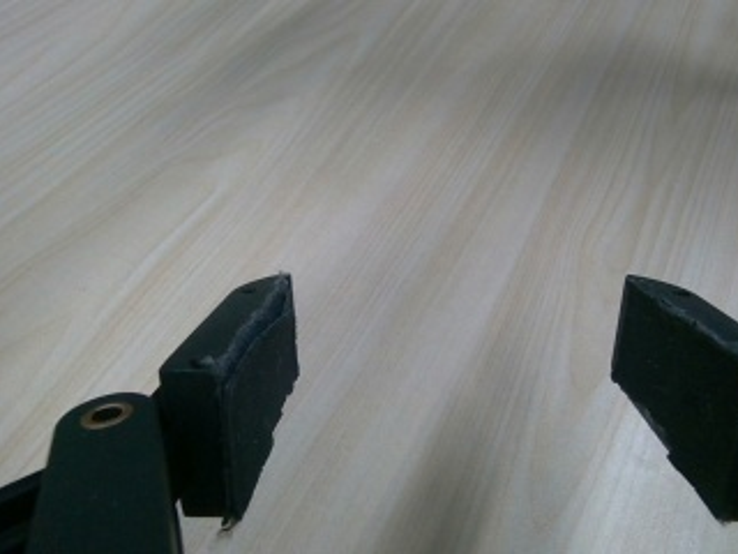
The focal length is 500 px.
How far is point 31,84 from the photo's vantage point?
259 millimetres

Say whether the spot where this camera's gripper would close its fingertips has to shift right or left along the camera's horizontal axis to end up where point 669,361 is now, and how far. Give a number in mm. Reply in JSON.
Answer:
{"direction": "right", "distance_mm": 30}

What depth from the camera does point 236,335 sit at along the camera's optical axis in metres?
0.077

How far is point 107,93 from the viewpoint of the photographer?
252 mm

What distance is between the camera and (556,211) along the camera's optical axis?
196 mm

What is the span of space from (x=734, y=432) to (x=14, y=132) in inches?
11.31

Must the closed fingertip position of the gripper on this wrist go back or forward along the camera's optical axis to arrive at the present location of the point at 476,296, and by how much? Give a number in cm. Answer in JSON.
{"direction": "forward", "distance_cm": 6.5}

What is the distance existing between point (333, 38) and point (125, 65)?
107mm

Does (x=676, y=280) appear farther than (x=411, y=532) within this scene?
Yes

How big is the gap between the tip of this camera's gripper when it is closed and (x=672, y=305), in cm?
4.4

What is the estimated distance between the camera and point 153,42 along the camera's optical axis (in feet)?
0.904

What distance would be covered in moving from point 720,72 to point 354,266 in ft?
0.721

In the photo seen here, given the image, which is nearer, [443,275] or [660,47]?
[443,275]

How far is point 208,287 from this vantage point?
0.608 feet

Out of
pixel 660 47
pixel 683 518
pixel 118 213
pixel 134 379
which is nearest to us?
pixel 683 518

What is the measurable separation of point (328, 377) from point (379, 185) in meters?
0.086

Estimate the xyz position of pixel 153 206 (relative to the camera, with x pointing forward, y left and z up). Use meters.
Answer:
(0.209, 0.086, 0.028)

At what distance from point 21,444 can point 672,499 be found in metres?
0.192

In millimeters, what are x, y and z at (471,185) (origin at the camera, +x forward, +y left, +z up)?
(206, -43, 38)

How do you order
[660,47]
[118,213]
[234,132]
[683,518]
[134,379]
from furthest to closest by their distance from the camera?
[660,47] > [234,132] > [118,213] > [134,379] > [683,518]

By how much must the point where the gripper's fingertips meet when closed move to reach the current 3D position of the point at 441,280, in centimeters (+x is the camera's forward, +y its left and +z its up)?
(7.0, -0.7, 0.5)

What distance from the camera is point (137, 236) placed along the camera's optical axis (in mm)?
200

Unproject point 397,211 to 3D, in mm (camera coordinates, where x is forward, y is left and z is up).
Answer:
(200, -12, 26)

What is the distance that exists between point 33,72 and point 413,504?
0.907 feet

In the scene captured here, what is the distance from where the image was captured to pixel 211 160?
0.222m

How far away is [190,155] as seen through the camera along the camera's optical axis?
224mm

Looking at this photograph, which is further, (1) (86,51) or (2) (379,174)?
(1) (86,51)
